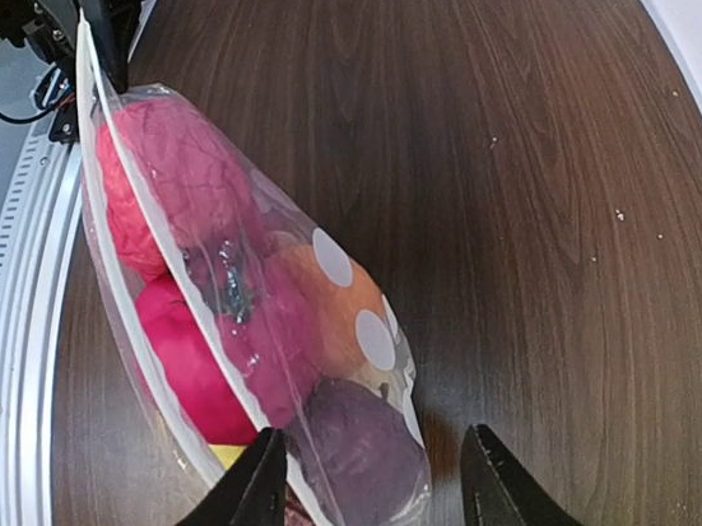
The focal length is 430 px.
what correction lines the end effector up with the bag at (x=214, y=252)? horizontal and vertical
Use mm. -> left: 49; up: 26
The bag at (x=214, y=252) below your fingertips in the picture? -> no
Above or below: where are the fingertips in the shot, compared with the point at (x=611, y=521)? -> above
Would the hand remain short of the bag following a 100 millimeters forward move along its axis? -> no
